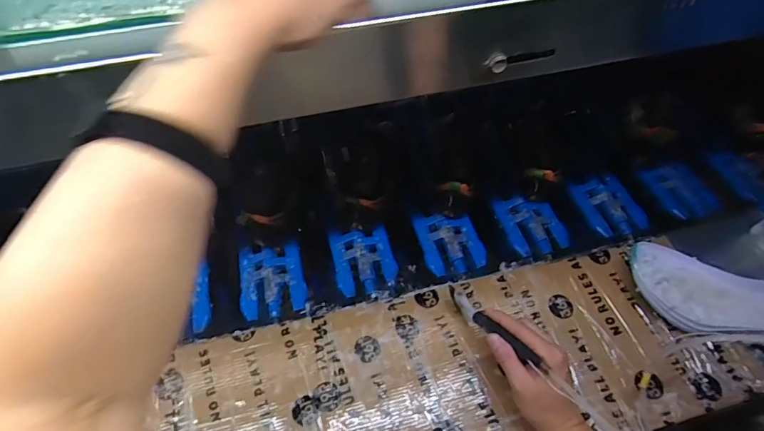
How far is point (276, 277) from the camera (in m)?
0.669
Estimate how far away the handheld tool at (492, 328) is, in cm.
55.1
